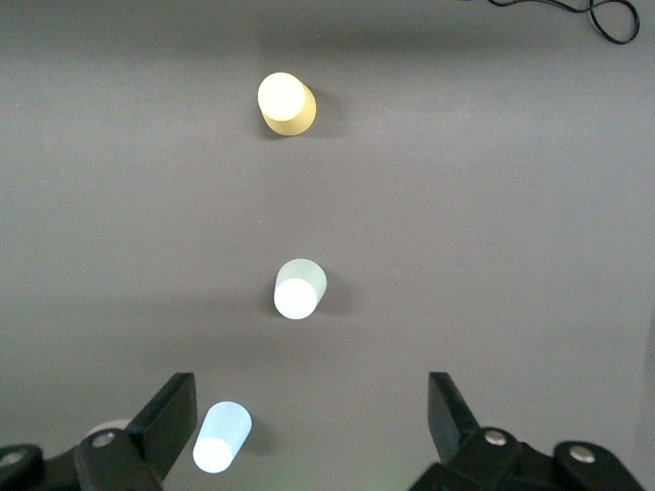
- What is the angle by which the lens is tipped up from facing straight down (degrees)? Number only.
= 10
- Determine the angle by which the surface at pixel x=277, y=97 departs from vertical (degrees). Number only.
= 88
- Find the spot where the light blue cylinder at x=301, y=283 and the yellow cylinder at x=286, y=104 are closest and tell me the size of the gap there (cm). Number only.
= 17.4
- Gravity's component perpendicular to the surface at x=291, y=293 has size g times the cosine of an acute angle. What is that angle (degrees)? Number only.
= 2
